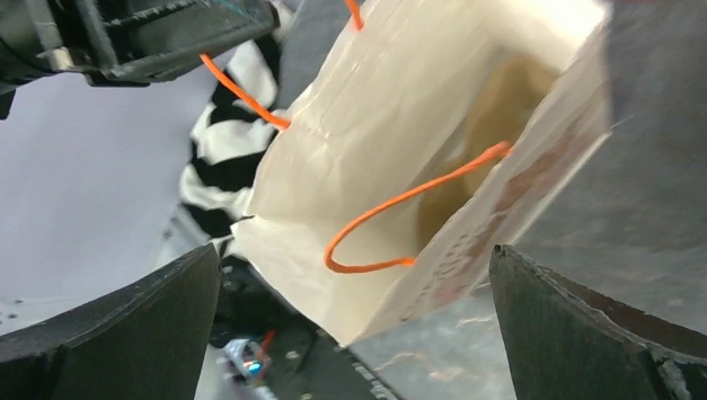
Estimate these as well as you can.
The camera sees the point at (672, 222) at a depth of 40.4 centimeters.
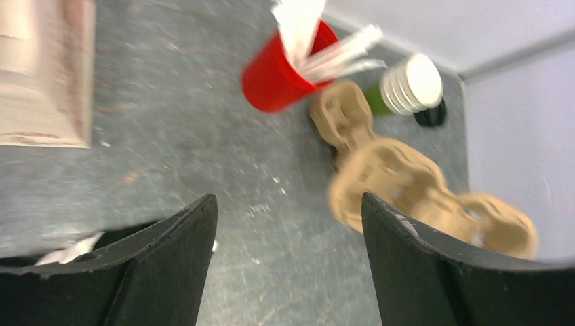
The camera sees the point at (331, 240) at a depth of 56.9 centimeters.
